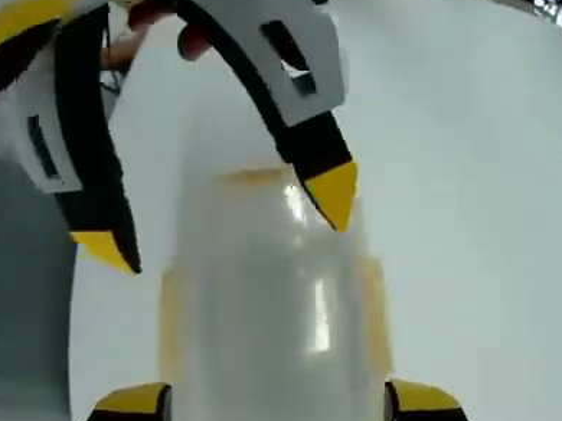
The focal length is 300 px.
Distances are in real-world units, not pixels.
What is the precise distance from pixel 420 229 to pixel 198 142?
230 millimetres

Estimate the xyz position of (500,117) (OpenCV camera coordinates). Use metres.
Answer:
(0.266, -0.120, 0.289)

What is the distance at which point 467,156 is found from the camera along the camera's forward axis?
264mm

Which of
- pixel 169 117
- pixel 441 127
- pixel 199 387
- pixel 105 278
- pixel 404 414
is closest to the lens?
pixel 404 414

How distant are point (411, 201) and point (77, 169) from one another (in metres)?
0.241

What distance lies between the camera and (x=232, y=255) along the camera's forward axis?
24.0 cm

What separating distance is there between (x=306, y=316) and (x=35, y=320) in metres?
0.256

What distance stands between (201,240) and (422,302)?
185mm

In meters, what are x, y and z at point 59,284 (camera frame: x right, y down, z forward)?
(-0.231, 0.071, 0.250)

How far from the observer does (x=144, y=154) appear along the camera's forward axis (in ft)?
1.011

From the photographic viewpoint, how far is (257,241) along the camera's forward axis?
0.244 m

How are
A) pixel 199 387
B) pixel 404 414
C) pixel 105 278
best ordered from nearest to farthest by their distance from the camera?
pixel 404 414 < pixel 199 387 < pixel 105 278

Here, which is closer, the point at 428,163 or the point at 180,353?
the point at 180,353

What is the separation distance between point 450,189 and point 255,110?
0.212 metres

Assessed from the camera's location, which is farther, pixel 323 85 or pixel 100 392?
pixel 100 392

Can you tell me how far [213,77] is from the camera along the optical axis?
361mm

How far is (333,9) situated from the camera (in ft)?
1.431

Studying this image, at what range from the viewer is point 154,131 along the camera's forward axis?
32.4 cm

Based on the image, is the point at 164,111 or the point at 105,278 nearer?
the point at 105,278

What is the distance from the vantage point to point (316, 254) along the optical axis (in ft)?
0.764

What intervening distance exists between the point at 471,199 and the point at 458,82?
0.601 feet

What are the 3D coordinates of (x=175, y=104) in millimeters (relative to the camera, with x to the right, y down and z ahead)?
(-128, -132, 344)

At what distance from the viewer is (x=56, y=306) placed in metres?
0.237
